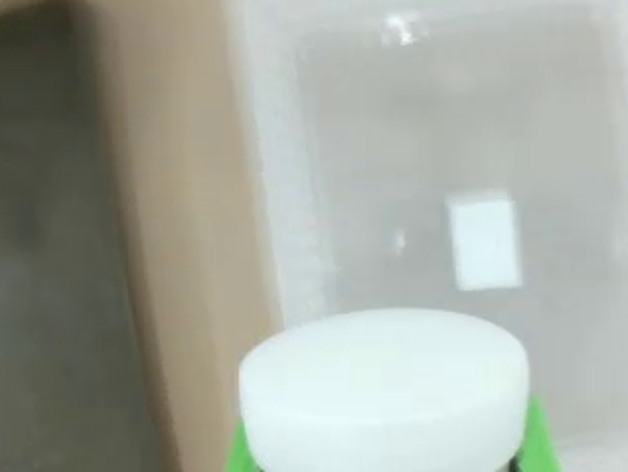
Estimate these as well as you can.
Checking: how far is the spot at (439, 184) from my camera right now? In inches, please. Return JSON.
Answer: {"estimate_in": 16.0}
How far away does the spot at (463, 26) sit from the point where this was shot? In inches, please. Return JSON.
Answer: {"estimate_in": 15.7}
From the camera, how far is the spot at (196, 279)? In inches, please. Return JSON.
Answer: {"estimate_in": 17.0}
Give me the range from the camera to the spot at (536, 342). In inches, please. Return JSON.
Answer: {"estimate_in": 15.7}
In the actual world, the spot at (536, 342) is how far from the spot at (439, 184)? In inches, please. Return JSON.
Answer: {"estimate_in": 4.3}
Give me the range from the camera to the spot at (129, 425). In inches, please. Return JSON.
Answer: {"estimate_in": 17.3}
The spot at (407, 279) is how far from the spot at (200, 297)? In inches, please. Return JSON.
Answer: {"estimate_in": 5.0}
